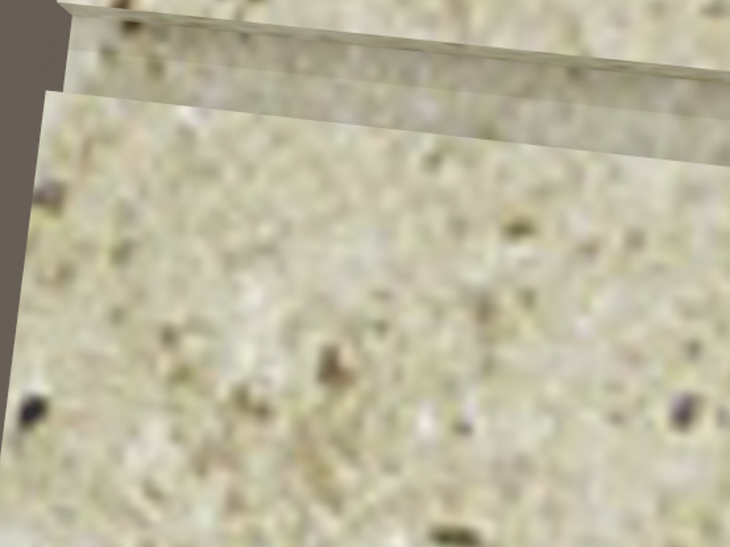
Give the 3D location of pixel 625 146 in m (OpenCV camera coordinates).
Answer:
(0.06, -0.03, 0.26)

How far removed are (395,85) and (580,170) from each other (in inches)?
1.7

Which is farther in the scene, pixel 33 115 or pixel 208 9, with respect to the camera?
pixel 33 115

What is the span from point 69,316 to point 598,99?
12 cm

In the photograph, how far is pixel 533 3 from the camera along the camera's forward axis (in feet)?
0.80

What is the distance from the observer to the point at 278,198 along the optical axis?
0.80ft

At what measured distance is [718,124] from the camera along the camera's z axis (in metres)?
0.26

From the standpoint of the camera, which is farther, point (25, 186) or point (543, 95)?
point (25, 186)

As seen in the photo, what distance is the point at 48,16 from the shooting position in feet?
1.06

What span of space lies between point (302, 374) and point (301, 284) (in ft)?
0.06

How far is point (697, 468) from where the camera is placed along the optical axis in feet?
0.80

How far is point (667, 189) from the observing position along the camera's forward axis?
0.80 feet

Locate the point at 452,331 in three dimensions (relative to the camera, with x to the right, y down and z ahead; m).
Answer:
(0.02, 0.01, 0.24)

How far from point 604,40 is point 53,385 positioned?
0.44 ft

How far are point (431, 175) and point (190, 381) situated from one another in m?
0.07

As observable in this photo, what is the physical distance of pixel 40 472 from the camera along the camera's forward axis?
245 millimetres

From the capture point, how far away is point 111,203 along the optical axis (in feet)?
0.80

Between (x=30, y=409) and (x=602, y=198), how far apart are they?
0.13 metres

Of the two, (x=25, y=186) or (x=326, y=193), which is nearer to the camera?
(x=326, y=193)

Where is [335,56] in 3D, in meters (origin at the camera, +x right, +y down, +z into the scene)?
(-0.01, -0.05, 0.26)

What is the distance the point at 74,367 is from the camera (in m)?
0.24
